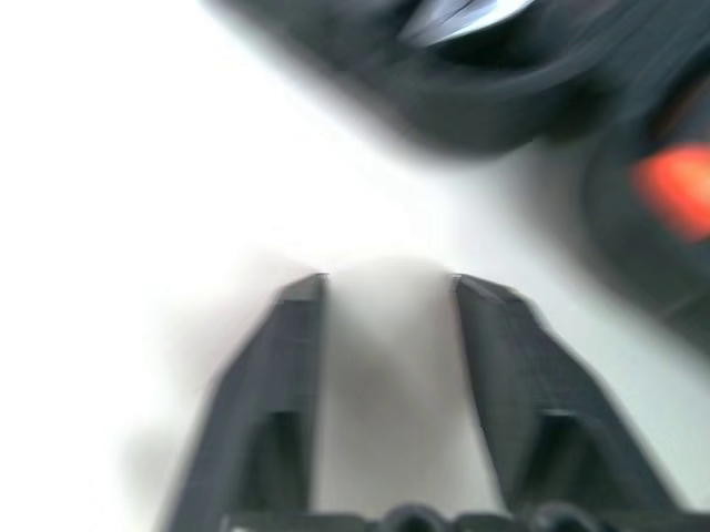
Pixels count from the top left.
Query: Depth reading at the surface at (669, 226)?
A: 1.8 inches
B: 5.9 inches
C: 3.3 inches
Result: C
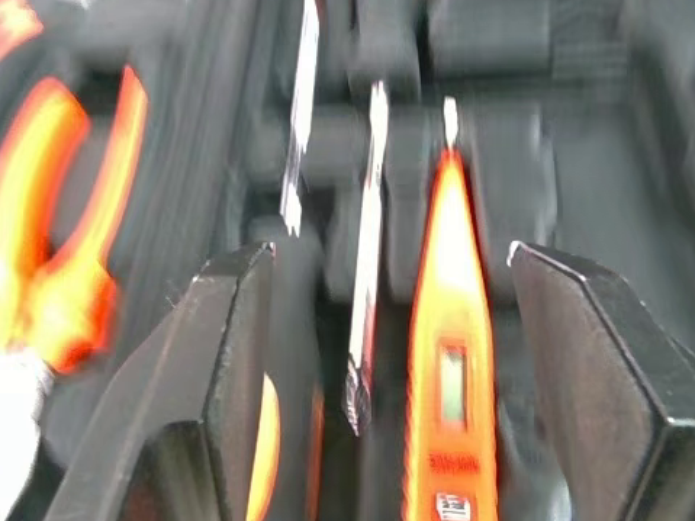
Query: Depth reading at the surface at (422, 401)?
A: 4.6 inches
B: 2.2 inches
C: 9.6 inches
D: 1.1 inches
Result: A
